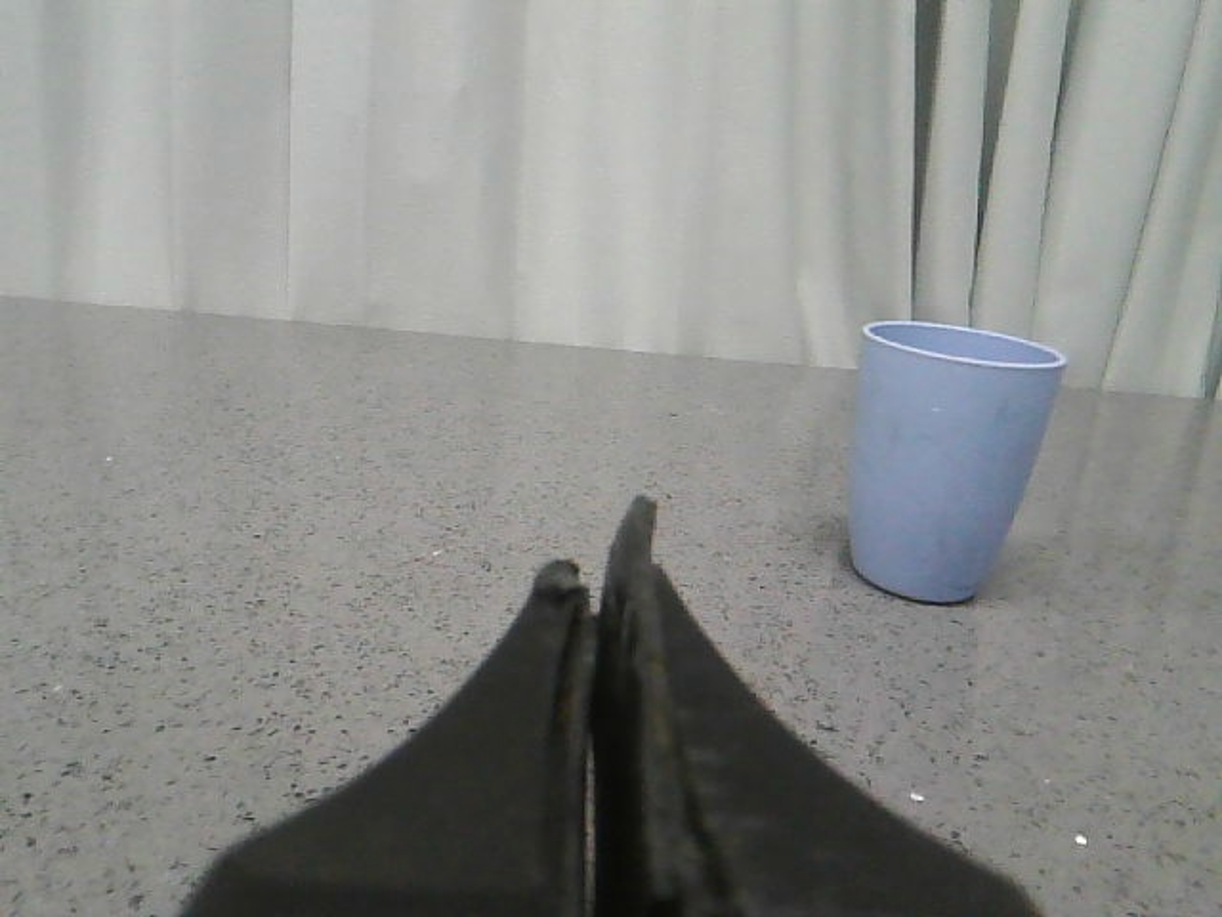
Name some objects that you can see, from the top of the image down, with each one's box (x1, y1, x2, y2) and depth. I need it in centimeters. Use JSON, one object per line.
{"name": "white curtain", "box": [0, 0, 1222, 397], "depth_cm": 75.8}
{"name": "blue plastic cup", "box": [850, 321, 1065, 604], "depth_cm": 35.6}

